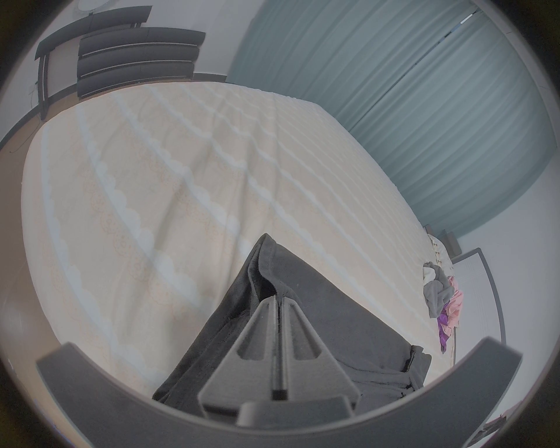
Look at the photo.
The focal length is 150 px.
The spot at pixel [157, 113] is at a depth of 0.180m.
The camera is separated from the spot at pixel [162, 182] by 0.140m.
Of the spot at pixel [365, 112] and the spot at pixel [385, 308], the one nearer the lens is the spot at pixel [385, 308].
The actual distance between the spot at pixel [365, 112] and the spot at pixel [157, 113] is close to 1.500m.
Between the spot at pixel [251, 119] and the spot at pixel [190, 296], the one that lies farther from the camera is the spot at pixel [251, 119].
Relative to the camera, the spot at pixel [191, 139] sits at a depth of 0.192m.
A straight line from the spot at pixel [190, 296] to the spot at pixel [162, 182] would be 0.125m long.
